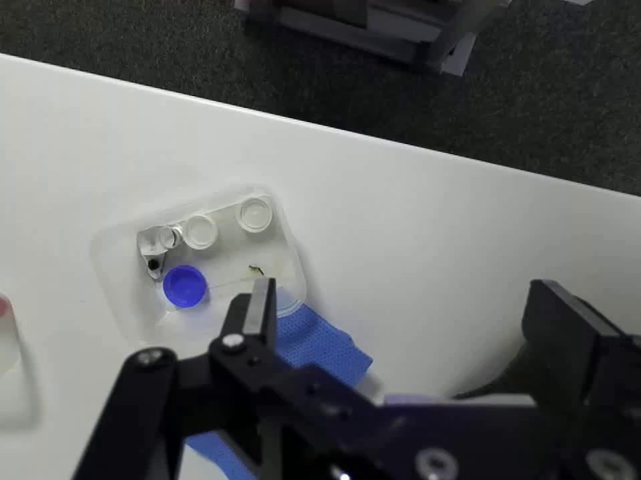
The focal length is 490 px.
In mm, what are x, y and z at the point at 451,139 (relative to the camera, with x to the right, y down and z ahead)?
(346, -267, 1302)

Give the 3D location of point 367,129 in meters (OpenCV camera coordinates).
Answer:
(0.127, -0.300, 1.320)

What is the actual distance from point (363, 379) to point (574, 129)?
3.601 feet

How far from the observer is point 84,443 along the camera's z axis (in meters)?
0.513

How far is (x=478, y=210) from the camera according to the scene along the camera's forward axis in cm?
41.4

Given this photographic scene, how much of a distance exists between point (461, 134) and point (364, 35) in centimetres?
35.9

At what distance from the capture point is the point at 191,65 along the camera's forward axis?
52.75 inches

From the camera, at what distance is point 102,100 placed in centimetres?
43.4

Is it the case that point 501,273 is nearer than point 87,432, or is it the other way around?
point 501,273

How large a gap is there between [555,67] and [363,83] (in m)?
0.483

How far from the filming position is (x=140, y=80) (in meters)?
1.364

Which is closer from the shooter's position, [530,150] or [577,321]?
[577,321]

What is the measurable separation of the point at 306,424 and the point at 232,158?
36.9 centimetres

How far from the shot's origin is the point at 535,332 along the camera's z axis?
157mm

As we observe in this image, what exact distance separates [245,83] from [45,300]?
983mm

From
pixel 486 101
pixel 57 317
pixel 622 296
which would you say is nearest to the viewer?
pixel 622 296

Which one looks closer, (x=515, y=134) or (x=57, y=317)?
(x=57, y=317)

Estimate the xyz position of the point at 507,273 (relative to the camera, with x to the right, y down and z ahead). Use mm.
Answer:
(160, 28, 420)

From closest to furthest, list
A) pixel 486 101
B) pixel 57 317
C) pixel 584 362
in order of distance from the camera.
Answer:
pixel 584 362 < pixel 57 317 < pixel 486 101

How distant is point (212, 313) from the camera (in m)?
0.462

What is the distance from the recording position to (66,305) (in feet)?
1.578

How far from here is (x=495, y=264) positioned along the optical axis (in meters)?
0.420

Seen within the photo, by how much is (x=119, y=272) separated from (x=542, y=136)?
3.792ft
